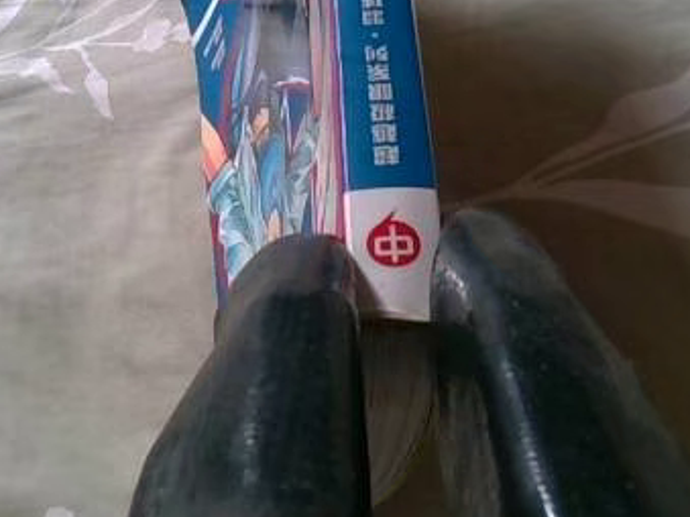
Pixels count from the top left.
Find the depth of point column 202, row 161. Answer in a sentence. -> The picture puts point column 202, row 161 at a depth of 10.4 inches.
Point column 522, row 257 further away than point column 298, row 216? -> No.
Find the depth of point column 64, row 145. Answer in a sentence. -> By my estimate, point column 64, row 145 is 11.5 inches from the camera.
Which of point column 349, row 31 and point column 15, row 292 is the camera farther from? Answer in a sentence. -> Of point column 349, row 31 and point column 15, row 292, the camera is farther from point column 15, row 292.
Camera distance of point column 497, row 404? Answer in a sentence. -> The z-distance from the camera to point column 497, row 404 is 2.6 inches.
